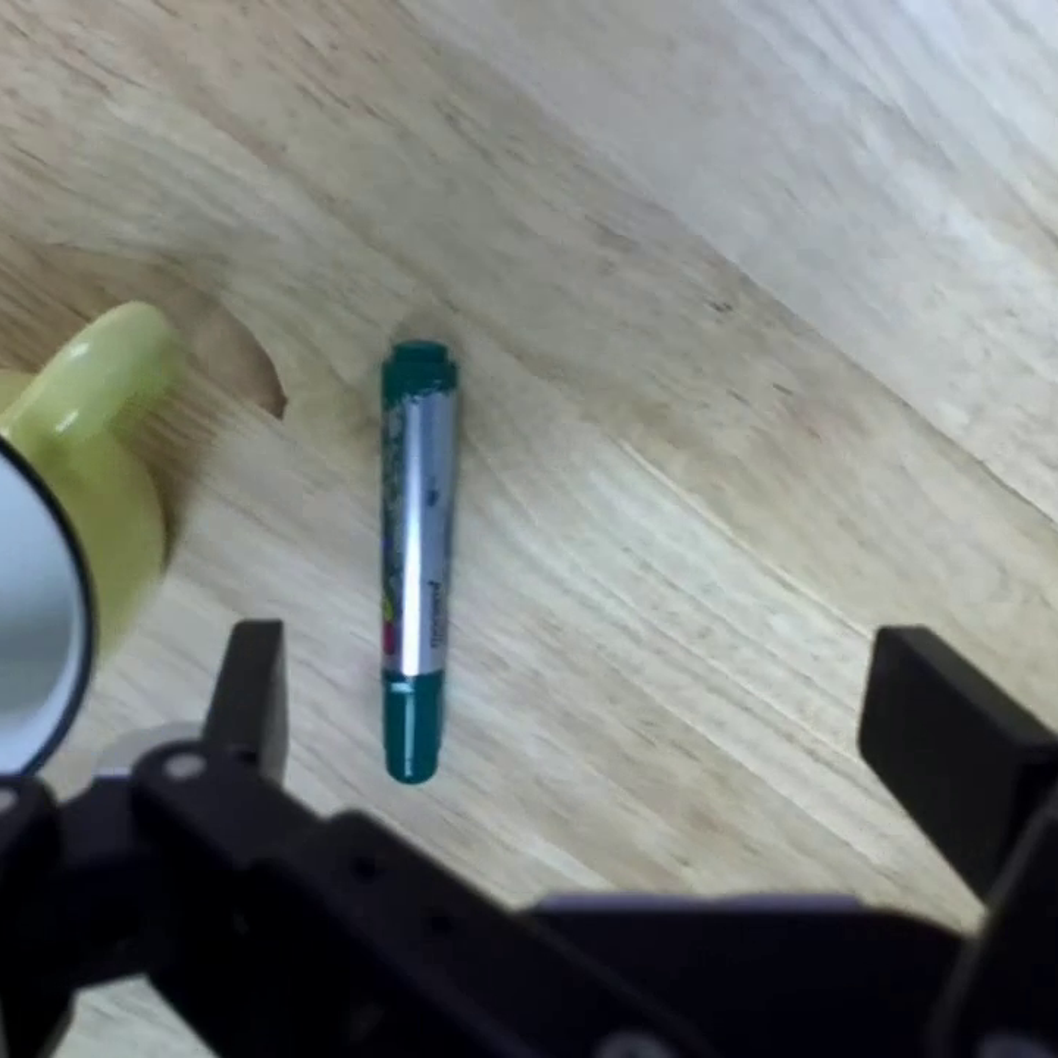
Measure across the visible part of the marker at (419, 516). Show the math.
Physical size: about 11.9 cm
Edge pixels: (419, 341), (419, 782)
Size in pixels = 782 - 341 = 441 px
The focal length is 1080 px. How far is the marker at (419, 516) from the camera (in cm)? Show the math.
Depth = focal length * physical size / size in pixels = 1080 * 11.9 / 441 = 29.1 cm
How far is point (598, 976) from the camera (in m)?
0.077
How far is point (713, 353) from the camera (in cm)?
28.0
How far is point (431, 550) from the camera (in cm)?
27.8
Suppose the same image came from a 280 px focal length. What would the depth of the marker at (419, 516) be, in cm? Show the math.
Depth = focal length * physical size / size in pixels = 280 * 11.9 / 441 = 7.6 cm
